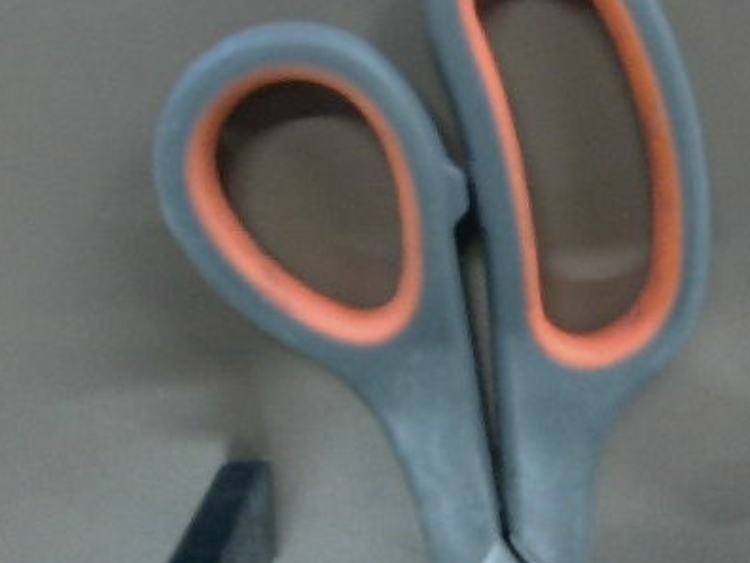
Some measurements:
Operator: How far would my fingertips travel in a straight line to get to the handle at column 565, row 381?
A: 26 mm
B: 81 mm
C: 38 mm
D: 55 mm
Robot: C
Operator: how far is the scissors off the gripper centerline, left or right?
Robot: 3 mm left.
